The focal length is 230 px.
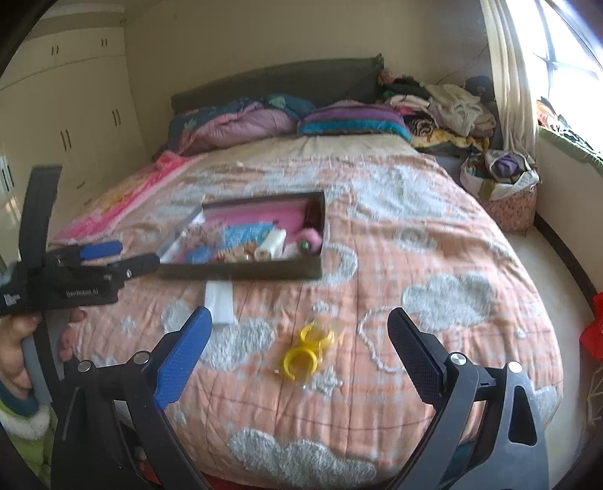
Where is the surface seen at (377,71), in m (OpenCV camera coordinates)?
(0.690, -1.553, 1.529)

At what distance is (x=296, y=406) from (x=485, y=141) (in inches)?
75.01

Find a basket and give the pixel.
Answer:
[501,189]

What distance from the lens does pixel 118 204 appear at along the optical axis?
776 millimetres

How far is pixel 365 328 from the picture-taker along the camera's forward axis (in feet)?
0.818

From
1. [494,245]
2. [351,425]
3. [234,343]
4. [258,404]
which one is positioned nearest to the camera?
[351,425]

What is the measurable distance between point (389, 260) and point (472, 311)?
14.7 cm

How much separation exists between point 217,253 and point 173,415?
10.72 inches

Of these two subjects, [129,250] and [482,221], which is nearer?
[482,221]

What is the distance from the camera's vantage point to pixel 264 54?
1677mm

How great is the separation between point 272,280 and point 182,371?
25.2cm

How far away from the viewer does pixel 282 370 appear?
0.223m

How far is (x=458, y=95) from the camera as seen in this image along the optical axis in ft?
3.751

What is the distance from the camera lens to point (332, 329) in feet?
0.831

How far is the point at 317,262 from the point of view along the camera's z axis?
30.5 cm

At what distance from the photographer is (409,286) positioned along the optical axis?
282 millimetres

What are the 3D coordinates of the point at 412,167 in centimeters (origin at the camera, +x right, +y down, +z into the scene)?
(35.7, -25.2, 64.3)

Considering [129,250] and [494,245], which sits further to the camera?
[129,250]
